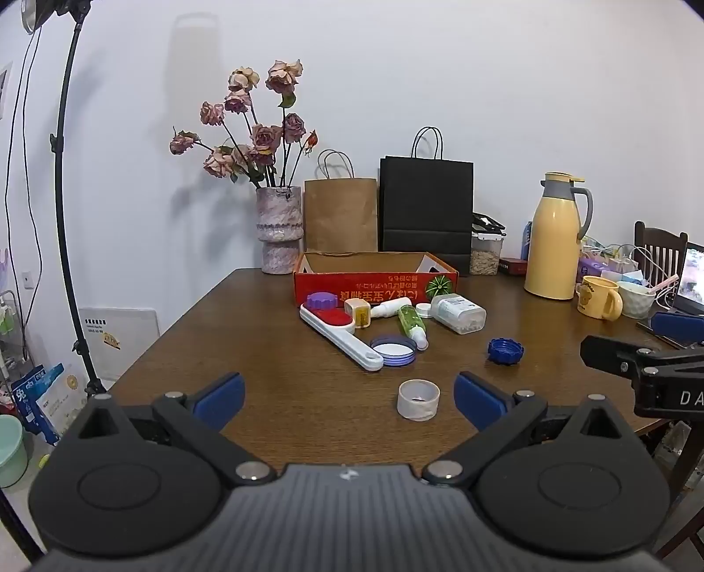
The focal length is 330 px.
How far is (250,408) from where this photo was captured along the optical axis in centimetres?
33.2

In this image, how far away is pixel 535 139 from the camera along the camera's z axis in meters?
0.88

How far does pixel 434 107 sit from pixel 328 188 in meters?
0.41

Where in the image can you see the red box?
(374,284)

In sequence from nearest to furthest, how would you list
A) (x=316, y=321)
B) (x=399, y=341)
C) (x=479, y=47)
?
(x=399, y=341) < (x=316, y=321) < (x=479, y=47)

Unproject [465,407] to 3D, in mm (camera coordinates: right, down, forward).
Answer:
(48, 47, 126)

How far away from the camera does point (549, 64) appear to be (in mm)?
784

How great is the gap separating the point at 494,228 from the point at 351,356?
0.66m

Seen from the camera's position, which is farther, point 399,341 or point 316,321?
point 316,321

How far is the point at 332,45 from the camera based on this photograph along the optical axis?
2.572ft

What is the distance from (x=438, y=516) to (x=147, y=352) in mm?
511

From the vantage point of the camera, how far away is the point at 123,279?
979mm

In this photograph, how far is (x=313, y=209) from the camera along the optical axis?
0.90 m

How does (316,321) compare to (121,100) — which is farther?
(121,100)

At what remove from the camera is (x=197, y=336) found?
49.5 centimetres

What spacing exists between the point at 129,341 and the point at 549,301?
1.37m

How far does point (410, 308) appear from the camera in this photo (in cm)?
54.9

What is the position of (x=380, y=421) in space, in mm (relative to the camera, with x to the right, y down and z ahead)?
(31, 131, 319)
